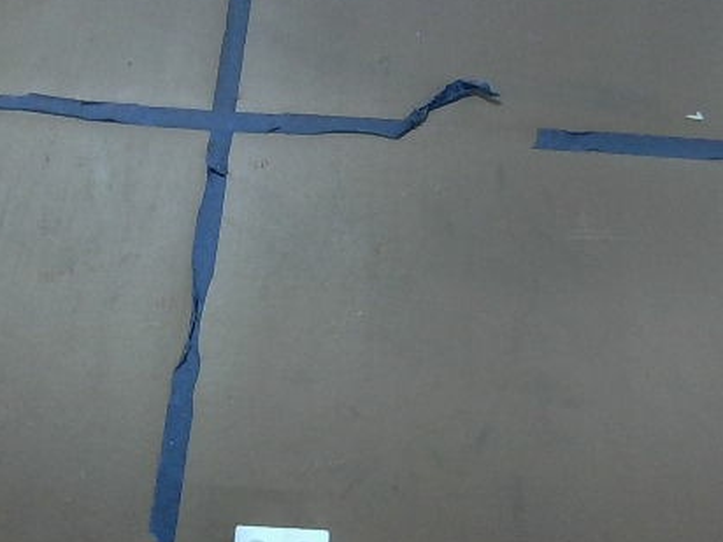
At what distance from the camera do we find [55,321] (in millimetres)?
318

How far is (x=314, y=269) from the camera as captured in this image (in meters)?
0.328

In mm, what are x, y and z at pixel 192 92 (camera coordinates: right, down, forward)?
(-74, -78, 358)

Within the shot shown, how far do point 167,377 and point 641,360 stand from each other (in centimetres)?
18.2

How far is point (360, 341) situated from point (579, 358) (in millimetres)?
84

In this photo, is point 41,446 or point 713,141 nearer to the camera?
point 41,446

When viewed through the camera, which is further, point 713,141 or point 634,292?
point 713,141

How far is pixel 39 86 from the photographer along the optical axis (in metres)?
0.359

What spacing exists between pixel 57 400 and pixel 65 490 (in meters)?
0.034

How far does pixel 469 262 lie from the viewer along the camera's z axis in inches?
12.97

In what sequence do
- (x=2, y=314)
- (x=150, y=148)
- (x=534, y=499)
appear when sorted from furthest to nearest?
(x=150, y=148), (x=2, y=314), (x=534, y=499)

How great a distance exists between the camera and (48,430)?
0.989ft

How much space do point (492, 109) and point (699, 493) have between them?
175mm

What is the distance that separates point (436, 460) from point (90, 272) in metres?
0.156

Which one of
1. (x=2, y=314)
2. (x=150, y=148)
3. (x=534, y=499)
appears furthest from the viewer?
(x=150, y=148)

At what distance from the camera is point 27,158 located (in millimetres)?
345

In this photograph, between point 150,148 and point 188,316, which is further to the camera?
point 150,148

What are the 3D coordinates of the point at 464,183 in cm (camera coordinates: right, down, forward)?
(4.3, -3.6, 34.3)

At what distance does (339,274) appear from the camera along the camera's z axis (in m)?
0.327

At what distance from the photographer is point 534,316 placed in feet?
1.054

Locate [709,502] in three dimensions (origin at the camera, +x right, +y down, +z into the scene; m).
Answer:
(0.126, 0.084, 0.295)

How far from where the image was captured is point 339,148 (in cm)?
34.9
